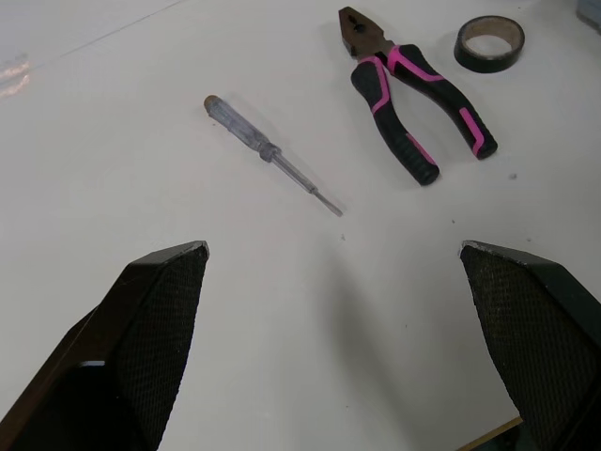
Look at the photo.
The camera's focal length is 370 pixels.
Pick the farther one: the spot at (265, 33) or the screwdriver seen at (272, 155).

The spot at (265, 33)

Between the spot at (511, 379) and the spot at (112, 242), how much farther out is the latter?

Roughly 160 millimetres

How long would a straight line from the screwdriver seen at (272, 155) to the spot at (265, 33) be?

Roughly 122 millimetres

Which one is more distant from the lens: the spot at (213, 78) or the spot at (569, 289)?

The spot at (213, 78)

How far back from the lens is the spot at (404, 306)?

Roughly 192 millimetres

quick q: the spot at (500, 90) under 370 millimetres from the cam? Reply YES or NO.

YES

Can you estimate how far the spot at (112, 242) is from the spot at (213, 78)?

Roughly 144 millimetres

